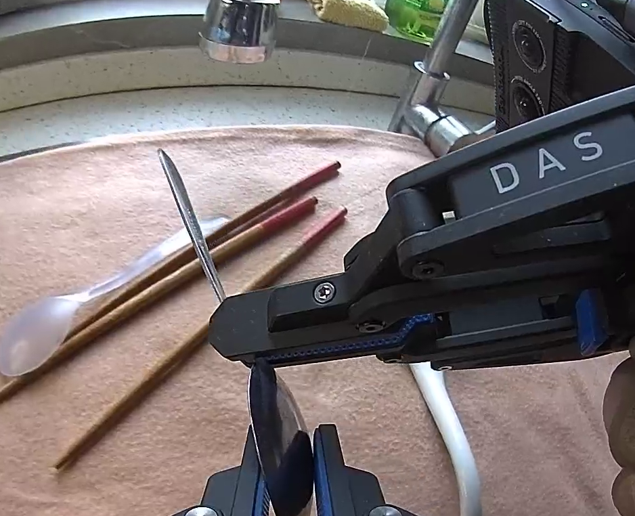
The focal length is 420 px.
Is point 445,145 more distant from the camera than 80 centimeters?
no

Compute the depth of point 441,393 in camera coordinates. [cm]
Close to 19 centimeters.

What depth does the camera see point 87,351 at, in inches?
I'd estimate 7 inches.

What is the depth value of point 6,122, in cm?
33 centimeters.

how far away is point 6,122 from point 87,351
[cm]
It's about 33 centimeters.

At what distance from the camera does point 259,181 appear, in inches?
I'd say 11 inches.

